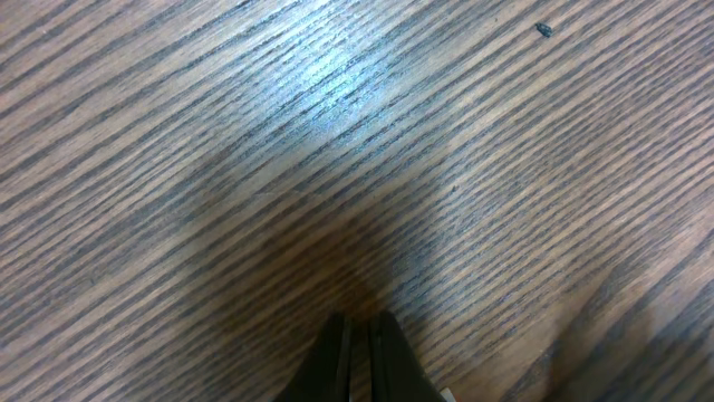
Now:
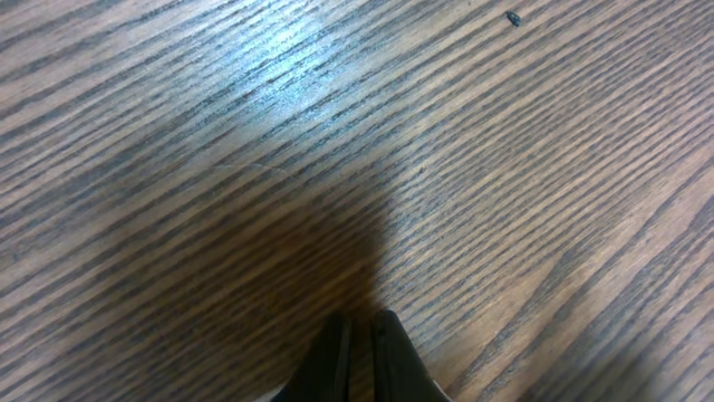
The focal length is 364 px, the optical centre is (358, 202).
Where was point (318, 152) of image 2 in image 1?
[351, 176]
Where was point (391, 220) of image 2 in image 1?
[425, 239]
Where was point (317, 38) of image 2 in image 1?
[346, 68]
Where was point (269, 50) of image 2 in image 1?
[301, 84]
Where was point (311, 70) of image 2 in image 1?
[342, 99]
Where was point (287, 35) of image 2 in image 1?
[317, 68]
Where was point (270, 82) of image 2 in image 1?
[303, 113]
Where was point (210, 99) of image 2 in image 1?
[250, 133]
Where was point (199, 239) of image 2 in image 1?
[244, 262]
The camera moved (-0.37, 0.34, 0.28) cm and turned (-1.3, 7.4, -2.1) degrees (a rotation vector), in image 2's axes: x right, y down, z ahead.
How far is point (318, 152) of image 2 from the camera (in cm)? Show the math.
Match in image 1: (351, 176)
Lens distortion: small
With the camera's turn undone = (351, 176) rotated by (1.3, -7.4, 2.1) degrees = (305, 166)
Shift in y = 166 - 152 = 14 px
Pixels from centre = 166 - 202 = -36 px
Depth = (focal length * move down - pixels from centre * move ahead) / shift = (364 * 0.34 - (-36) * 0.28) / 14 = (123.76 - (-10.08)) / 14 = 133.84 / 14 = 9.6 cm
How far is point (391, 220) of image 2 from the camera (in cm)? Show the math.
Match in image 1: (425, 239)
Lens distortion: small
With the camera's turn undone = (425, 239) rotated by (1.3, -7.4, 2.1) degrees = (376, 232)
Shift in x = 376 - 391 = -15 px
Pixels from centre = 376 - 358 = 18 px
Depth = (focal length * move right - pixels from centre * move ahead) / shift = (364 * (-0.37) - 18 * 0.28) / (-15) = (-134.68 - 5.04) / (-15) = -139.72 / (-15) = 9.3 cm
